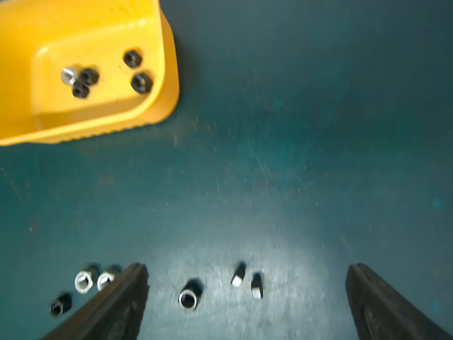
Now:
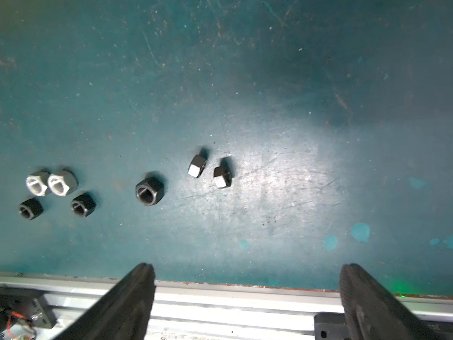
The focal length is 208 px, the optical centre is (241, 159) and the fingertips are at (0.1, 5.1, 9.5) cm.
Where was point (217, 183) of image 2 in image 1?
[254, 294]
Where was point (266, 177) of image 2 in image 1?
[290, 292]
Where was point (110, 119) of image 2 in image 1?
[172, 231]
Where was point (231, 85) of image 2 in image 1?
[270, 220]
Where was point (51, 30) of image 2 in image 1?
[151, 167]
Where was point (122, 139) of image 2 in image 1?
[178, 248]
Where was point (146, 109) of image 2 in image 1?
[204, 228]
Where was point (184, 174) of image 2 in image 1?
[223, 283]
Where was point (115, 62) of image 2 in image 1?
[191, 193]
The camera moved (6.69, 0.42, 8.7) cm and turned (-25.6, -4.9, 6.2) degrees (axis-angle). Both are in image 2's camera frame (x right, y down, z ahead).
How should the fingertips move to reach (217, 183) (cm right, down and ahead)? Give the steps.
Same point in image 1: (254, 294)
Lens distortion: small
Corrected for the turn = (254, 294) rotated by (25.6, 4.9, -6.2) degrees = (277, 184)
Parallax in x = 277 - 217 = 60 px
Pixels from centre = 277 - 241 = 36 px
Depth = (focal length * move right - pixels from centre * move ahead) / parallax = (208 * 6.69 - 36 * 8.7) / 60 = (1391.52 - 313.2) / 60 = 1078.32 / 60 = 18.0 cm
Right of the camera ≈ -2.1 cm
Down from the camera ≈ 1.9 cm
From the fingertips = (right, down, depth) - fingertips = (-2.1, 1.9, 18.0) - (0.1, 5.1, 9.5) = (-2.2, -3.2, 8.5) cm
Between the fingers? no
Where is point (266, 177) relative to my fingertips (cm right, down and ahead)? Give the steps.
Same point in image 1: (290, 292)
Lens distortion: small
Corrected for the turn = (290, 292) rotated by (25.6, 4.9, -6.2) degrees = (308, 180)
Parallax in x = 308 - 266 = 42 px
Pixels from centre = 308 - 241 = 67 px
Depth = (focal length * move right - pixels from centre * move ahead) / parallax = (208 * 6.69 - 67 * 8.7) / 42 = (1391.52 - 582.9) / 42 = 808.62 / 42 = 19.3 cm
Right of the camera ≈ 2.2 cm
Down from the camera ≈ 1.5 cm
From the fingertips = (right, down, depth) - fingertips = (2.2, 1.5, 19.3) - (0.1, 5.1, 9.5) = (2.1, -3.6, 9.8) cm
Between the fingers? no
